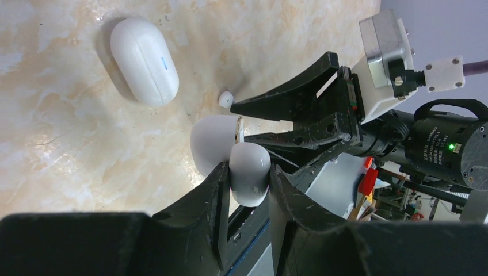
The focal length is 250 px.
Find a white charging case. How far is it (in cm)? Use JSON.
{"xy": [137, 43], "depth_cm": 17.0}
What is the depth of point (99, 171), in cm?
19.9
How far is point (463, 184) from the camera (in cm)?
18.9
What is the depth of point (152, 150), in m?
0.230
